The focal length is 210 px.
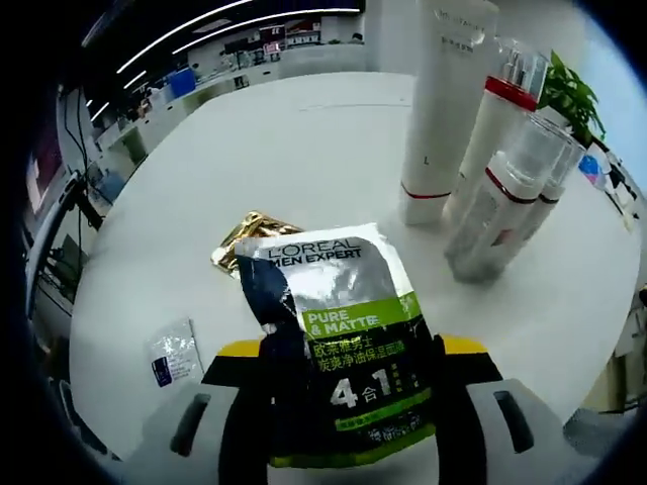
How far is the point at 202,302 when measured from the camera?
0.140m

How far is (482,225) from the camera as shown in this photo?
0.107 m

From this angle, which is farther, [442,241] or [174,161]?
[174,161]

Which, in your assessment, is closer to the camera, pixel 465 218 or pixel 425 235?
pixel 465 218

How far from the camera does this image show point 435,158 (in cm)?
12.6

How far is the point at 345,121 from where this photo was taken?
317 millimetres

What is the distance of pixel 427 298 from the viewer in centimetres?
14.1

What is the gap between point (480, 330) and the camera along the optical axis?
124 mm

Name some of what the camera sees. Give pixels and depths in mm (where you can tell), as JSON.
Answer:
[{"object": "gold sachet", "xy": [250, 225], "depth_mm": 184}, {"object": "potted plant", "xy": [568, 94]}, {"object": "small silver sachet", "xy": [173, 354]}, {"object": "red collar", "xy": [512, 93]}, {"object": "tall white tube", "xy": [445, 102], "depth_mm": 93}]

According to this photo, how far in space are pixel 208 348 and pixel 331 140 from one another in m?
0.283

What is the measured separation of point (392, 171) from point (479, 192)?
0.140 metres

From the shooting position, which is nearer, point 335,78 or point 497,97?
point 497,97

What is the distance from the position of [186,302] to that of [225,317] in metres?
0.046

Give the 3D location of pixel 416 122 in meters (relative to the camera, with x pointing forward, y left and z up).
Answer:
(0.113, -0.045, 0.079)

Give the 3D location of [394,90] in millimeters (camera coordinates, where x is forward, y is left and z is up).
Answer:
(481, -144, 455)

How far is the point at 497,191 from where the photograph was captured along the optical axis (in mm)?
87

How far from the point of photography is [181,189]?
0.763 feet

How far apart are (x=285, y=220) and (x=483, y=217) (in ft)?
0.516
